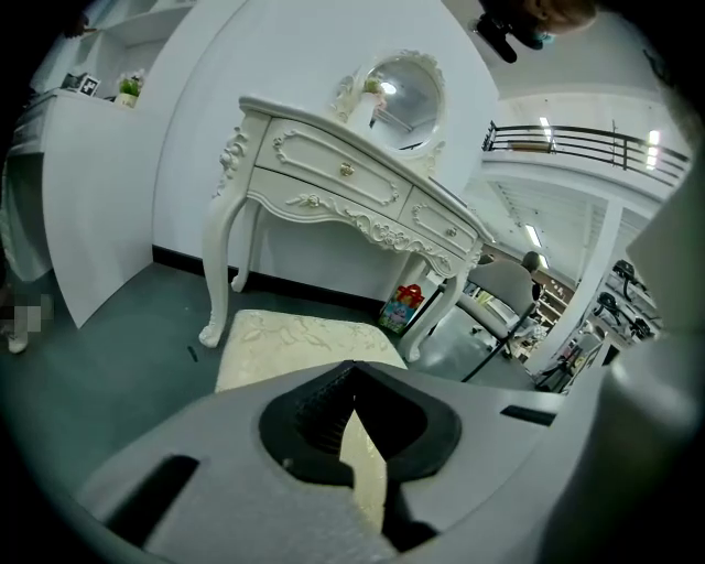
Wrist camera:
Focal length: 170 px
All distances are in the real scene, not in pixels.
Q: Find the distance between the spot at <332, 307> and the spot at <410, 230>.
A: 28.1 inches.
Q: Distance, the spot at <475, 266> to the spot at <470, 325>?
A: 68.3 inches.
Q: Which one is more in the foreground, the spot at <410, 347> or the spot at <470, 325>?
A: The spot at <410, 347>.
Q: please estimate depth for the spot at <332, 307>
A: 41.1 inches.
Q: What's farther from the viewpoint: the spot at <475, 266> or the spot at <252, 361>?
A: The spot at <475, 266>.
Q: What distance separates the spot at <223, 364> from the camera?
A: 5.2 inches.
